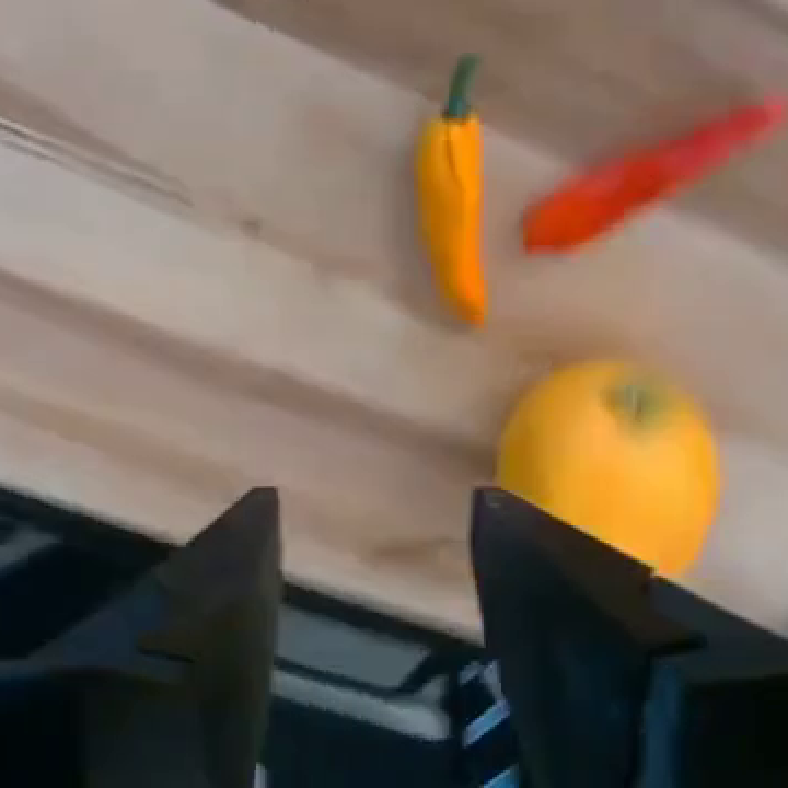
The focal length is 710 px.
### With the gripper at the image centre, which of its sides is more likely to bump the lemon, left or right?
right

### If a spotlight crossed the photo starting at the left edge, would it light the lemon after or before lighting the centre?
after

### If I want a cropped picture showing the small yellow-orange pepper at pixel x=452, y=195 without the thin red pepper at pixel x=649, y=169, should I cut from the right or left side?
right

### In Hebrew reading order, which of the small yellow-orange pepper at pixel x=452, y=195 or the thin red pepper at pixel x=649, y=169 would be read last?
the small yellow-orange pepper

